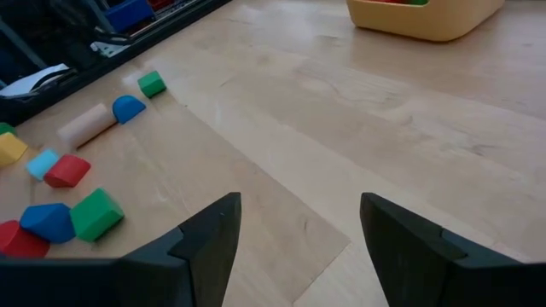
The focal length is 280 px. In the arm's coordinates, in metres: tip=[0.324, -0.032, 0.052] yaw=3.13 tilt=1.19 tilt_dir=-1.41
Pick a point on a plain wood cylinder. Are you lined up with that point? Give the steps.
Plain wood cylinder: pixel (91, 123)
Going straight down, the gripper lands at: (337, 266)
Offset right in the picture: about -0.266 m
Offset up in the picture: about 0.204 m
Picture right, in the arm's axes = (cos(yaw), sin(yaw)) = (cos(3.13), sin(3.13)) = (-1.000, 0.012)
Picture up, in the arm's axes = (-sin(yaw), cos(yaw)) = (-0.012, -1.000)
Move = offset right * picture right + offset up * picture up = -0.266 * (-1.000, 0.012) + 0.204 * (-0.012, -1.000) = (0.264, -0.207) m
Goal = tip + move = (0.324, -0.032) + (0.264, -0.207) = (0.588, -0.239) m
Distance to move = sqrt(0.264^2 + (-0.207)^2) = 0.335 m
Lined up (within 0.02 m)? 0.335 >= 0.02, so no
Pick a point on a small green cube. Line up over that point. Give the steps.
Small green cube: pixel (150, 82)
Going straight down, the gripper lands at: (337, 266)
Offset right in the picture: about -0.203 m
Offset up in the picture: about 0.267 m
Picture right, in the arm's axes = (cos(yaw), sin(yaw)) = (cos(3.13), sin(3.13)) = (-1.000, 0.012)
Picture up, in the arm's axes = (-sin(yaw), cos(yaw)) = (-0.012, -1.000)
Move = offset right * picture right + offset up * picture up = -0.203 * (-1.000, 0.012) + 0.267 * (-0.012, -1.000) = (0.200, -0.269) m
Goal = tip + move = (0.324, -0.032) + (0.200, -0.269) = (0.524, -0.301) m
Distance to move = sqrt(0.200^2 + (-0.269)^2) = 0.335 m
Lined up already (within 0.02 m)? 0.335 >= 0.02, so no
